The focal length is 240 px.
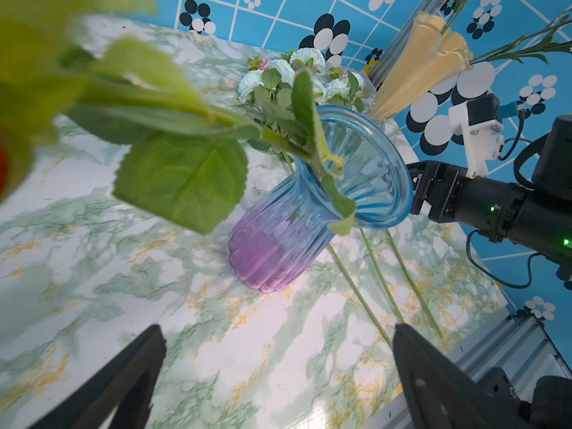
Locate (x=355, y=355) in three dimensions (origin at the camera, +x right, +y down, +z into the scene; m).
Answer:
(0.098, 0.186, 0.355)

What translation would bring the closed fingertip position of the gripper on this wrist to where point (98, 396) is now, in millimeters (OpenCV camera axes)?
(-48, 2, -31)

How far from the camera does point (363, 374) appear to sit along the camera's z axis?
34.8 centimetres

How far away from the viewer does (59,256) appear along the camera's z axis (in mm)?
249

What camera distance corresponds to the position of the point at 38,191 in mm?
262

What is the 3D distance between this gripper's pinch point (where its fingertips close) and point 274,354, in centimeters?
24.0

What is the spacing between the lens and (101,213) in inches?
11.12

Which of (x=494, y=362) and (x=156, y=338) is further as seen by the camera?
(x=494, y=362)

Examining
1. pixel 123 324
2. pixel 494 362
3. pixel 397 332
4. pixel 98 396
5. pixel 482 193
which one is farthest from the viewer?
pixel 494 362

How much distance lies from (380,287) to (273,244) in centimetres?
26.1

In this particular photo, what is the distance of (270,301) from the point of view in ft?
1.089

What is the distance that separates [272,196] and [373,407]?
0.300m

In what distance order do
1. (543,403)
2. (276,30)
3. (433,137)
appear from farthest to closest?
(433,137)
(276,30)
(543,403)

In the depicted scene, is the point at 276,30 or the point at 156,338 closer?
the point at 156,338

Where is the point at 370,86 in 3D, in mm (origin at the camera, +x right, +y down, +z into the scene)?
(269, -382, 759)

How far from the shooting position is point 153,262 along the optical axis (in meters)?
0.287

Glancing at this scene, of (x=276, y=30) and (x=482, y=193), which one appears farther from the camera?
(x=276, y=30)

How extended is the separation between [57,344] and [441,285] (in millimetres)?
591

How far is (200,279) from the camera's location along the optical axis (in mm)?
303

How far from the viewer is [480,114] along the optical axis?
28.8 centimetres

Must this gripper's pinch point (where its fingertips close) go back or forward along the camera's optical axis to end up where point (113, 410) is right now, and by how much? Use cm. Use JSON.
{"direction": "back", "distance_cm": 2.1}

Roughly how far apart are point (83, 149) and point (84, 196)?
68 millimetres

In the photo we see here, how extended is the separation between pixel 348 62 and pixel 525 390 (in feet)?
2.707

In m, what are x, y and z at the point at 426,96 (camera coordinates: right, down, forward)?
(0.410, -0.326, 0.708)

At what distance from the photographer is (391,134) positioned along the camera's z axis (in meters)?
0.681

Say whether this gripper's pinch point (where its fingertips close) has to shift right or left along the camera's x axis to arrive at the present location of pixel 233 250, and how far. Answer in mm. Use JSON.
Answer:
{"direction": "left", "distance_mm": 64}

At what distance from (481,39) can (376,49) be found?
0.846ft
